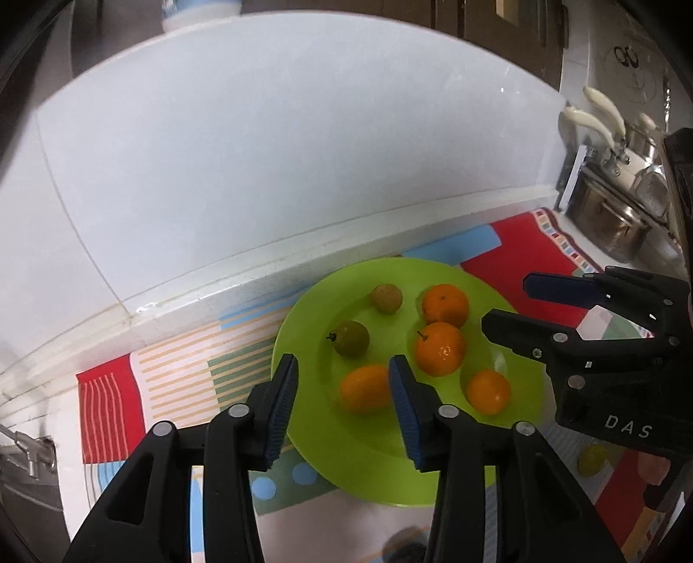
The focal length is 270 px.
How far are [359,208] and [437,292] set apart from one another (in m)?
0.10

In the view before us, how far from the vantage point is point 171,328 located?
0.649 ft

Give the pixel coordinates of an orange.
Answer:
(362,388)

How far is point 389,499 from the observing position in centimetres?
11.9

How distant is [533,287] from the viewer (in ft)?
0.46

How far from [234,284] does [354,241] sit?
0.376ft

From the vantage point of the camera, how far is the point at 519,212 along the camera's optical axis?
340 millimetres

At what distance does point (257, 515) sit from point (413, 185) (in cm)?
30.7

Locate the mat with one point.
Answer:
(108, 402)

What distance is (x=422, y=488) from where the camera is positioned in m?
0.12

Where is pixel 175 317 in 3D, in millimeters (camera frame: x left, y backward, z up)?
(144, -195, -21)

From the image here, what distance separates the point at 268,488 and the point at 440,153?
32.0cm

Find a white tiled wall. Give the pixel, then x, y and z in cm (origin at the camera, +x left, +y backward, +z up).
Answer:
[259, 151], at (5.8, -15.8, 9.8)

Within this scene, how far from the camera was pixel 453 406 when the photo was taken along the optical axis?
75mm

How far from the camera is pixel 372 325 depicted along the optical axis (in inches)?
8.77

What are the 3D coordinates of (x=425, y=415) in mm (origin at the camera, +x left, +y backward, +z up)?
(-26, -74, -38)

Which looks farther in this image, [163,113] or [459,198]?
[459,198]

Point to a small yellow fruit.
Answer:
(591, 460)

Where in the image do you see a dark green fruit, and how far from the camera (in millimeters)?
(350,338), 191 millimeters

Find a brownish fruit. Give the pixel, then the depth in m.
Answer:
(386, 298), 0.221 m

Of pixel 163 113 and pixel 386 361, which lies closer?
pixel 163 113

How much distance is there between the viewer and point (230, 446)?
0.05 m

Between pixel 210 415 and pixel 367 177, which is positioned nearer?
pixel 210 415
